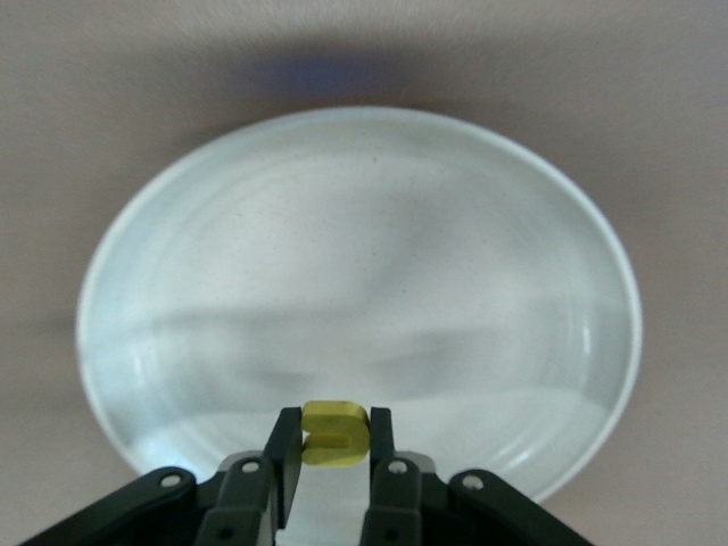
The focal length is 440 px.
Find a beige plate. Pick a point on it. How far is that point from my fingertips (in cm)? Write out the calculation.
Where the fingertips would meet: at (337, 435), depth ≈ 16.4 cm
Beige plate: at (352, 262), depth ≈ 16.1 cm
Forward = object depth − fingertip depth = 16.1 − 16.4 = -0.3 cm
Right of the fingertips ≈ 0.5 cm
Down from the fingertips ≈ -6.4 cm
Straight-line distance = √(forward² + right² + down²) = √((-0.3)² + 0.5² + (-6.4)²) = 6.4 cm
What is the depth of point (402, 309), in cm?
17.1
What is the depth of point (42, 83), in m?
0.136
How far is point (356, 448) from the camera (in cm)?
14.9
